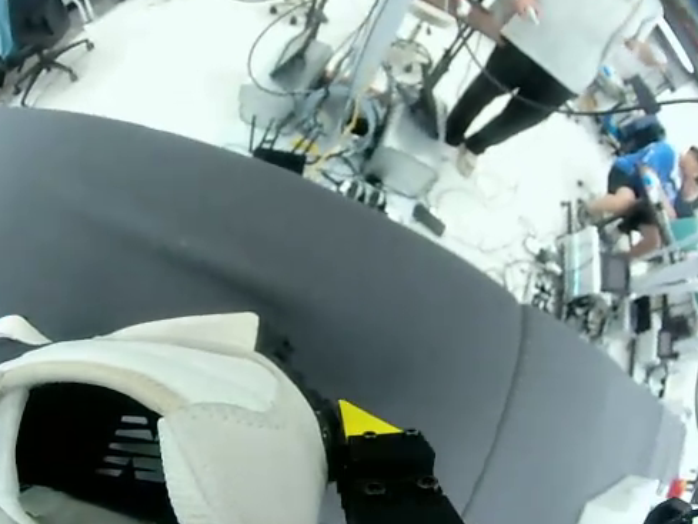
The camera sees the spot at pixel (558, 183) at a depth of 187.2cm.
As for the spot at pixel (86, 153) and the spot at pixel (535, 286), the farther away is the spot at pixel (535, 286).
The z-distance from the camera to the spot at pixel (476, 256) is 137.6cm.
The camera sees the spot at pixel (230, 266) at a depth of 28.9cm.
